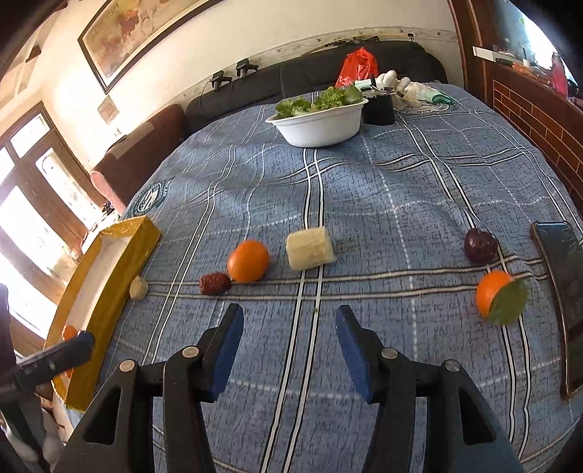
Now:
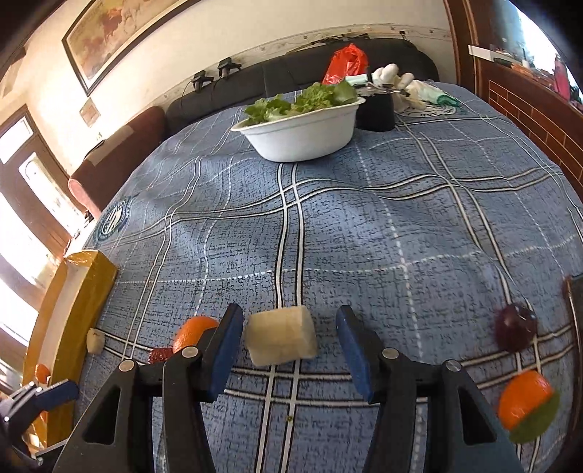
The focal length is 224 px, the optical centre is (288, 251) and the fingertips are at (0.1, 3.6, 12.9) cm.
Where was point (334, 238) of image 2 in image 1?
[345, 195]
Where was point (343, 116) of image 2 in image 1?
[352, 113]
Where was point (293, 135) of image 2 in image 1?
[314, 126]
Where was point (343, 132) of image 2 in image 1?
[352, 126]
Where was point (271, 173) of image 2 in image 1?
[298, 155]
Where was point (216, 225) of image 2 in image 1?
[256, 190]
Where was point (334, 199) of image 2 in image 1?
[345, 169]
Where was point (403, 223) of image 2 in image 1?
[392, 182]
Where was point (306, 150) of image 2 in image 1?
[324, 139]
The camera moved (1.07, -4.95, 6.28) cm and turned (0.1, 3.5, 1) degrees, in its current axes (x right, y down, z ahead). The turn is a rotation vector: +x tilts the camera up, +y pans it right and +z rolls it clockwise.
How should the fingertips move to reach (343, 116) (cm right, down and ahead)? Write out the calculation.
Match in image 1: (352, 113)
Lens distortion: too large to triangulate
Depth ≈ 17.8 cm
Right of the camera ≈ 5.1 cm
Down from the camera ≈ -12.6 cm
From the fingertips = (right, down, depth) − fingertips = (5.1, -12.6, 17.8) − (0.1, 3.6, 12.9) = (5.0, -16.2, 4.9) cm
Between the fingers? no
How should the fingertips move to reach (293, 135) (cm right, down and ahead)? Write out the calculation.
Match in image 1: (314, 126)
Lens distortion: too large to triangulate
Depth ≈ 18.6 cm
Right of the camera ≈ 0.5 cm
Down from the camera ≈ -10.7 cm
From the fingertips = (right, down, depth) − fingertips = (0.5, -10.7, 18.6) − (0.1, 3.6, 12.9) = (0.4, -14.3, 5.7) cm
Between the fingers? no
